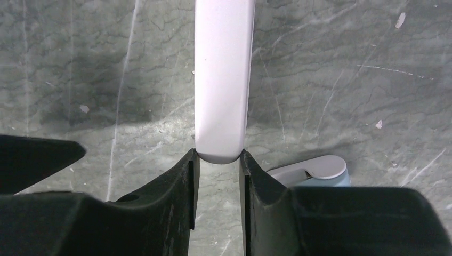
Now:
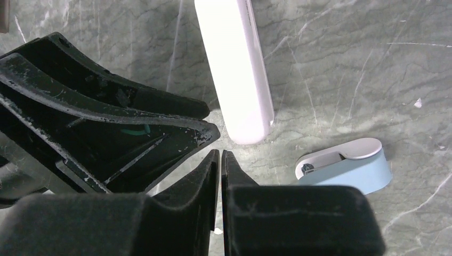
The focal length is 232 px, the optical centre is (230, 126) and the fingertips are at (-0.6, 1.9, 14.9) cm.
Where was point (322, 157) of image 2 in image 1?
[288, 174]
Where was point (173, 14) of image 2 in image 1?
[128, 7]
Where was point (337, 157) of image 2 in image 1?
[303, 174]
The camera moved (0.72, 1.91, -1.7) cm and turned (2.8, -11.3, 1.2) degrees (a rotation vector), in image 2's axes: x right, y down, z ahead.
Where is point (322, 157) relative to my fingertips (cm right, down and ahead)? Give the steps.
Match in image 1: (288, 174)
Lens distortion: small
With the camera's turn undone = (288, 174) rotated by (-2.8, 11.3, -1.2) degrees = (342, 188)
Shift in y = 188 − 157 = 31 px
Pixels from centre = 188 − 126 = 62 px
Depth = (focal length × move down − pixels from centre × move ahead) / shift = (232 × 1.91 − 62 × (-1.7)) / 31 = (443.12 − (-105.4)) / 31 = 548.52 / 31 = 17.7 cm
Right of the camera = (x − centre x) × depth / focal length = (322 − 230) × 17.7 / 232 = 7.0 cm
Down from the camera = (y − centre y) × depth / focal length = (157 − 126) × 17.7 / 232 = 2.4 cm
Offset = (right, down, depth) − fingertips = (7.0, 2.4, 17.7) − (-0.6, 1.9, 14.9) = (7.6, 0.5, 2.8) cm
Between the fingers? no
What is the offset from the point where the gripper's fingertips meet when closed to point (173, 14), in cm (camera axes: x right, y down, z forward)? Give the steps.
Match in image 1: (128, 7)
Lens distortion: small
With the camera's turn undone = (128, 7) rotated by (-2.8, 11.3, -1.2) degrees = (178, 29)
Shift in y = 29 − 14 = 15 px
Pixels from centre = 29 − 126 = -97 px
Depth = (focal length × move down − pixels from centre × move ahead) / shift = (232 × 1.91 − (-97) × (-1.7)) / 15 = (443.12 − 164.9) / 15 = 278.22 / 15 = 18.5 cm
Right of the camera ≈ -4.6 cm
Down from the camera ≈ -9.1 cm
Offset = (right, down, depth) − fingertips = (-4.6, -9.1, 18.5) − (-0.6, 1.9, 14.9) = (-4.0, -11.0, 3.6) cm
Between the fingers? no
